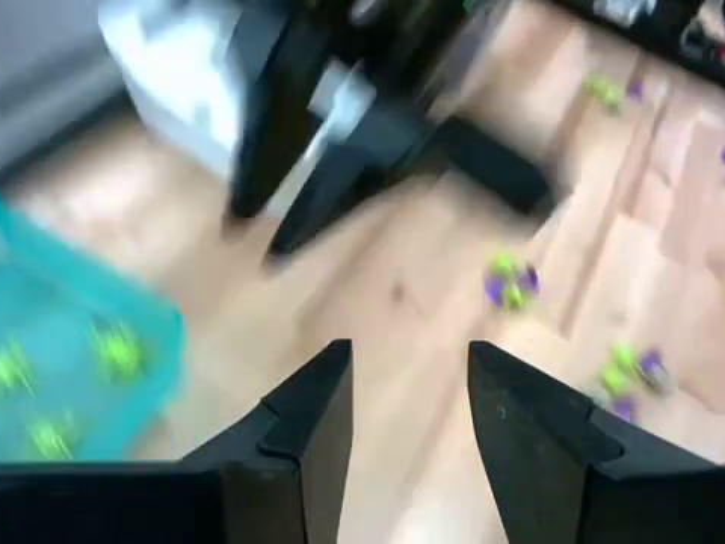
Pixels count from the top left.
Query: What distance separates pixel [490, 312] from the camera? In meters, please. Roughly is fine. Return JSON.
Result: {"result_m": 0.37}
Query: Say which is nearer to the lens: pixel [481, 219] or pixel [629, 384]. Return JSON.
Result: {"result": "pixel [629, 384]"}
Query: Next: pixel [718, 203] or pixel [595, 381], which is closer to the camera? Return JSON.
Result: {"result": "pixel [595, 381]"}
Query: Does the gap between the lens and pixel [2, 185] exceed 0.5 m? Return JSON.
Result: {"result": false}
